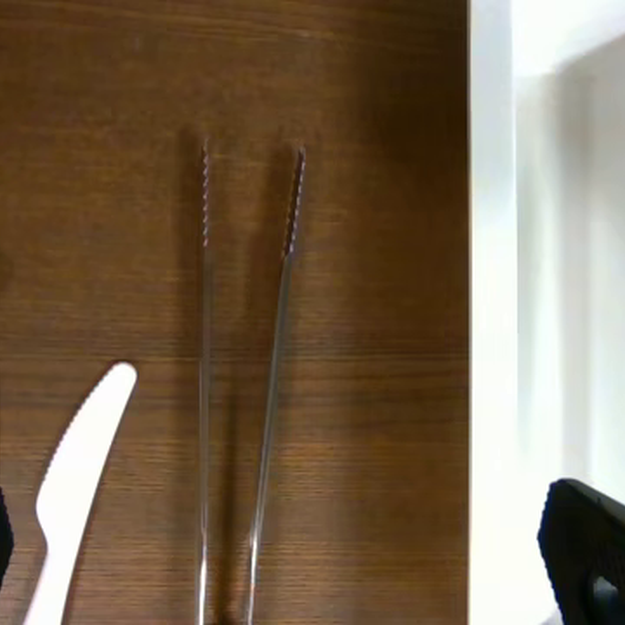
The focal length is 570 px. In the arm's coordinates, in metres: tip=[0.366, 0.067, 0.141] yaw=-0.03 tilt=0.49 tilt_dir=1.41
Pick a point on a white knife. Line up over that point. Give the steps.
White knife: pixel (78, 459)
Spot straight below the gripper: (251, 402)
Gap right in the picture ≈ -0.072 m
Gap up in the picture ≈ -0.024 m
Picture right, in the arm's axes = (cos(yaw), sin(yaw)) = (cos(-0.03), sin(-0.03)) = (1.000, -0.030)
Picture up, in the arm's axes = (-sin(yaw), cos(yaw)) = (0.030, 1.000)
Move = gap right × picture right + gap up × picture up = -0.072 × (1.000, -0.030) + (-0.024) × (0.030, 1.000) = (-0.073, -0.022) m
New position = tip + move = (0.366, 0.067) + (-0.073, -0.022) = (0.293, 0.045) m
Distance to move = √((-0.073)² + (-0.022)²) = 0.076 m
Lined up already (within 0.02 m)? 0.076 ≥ 0.02, so no
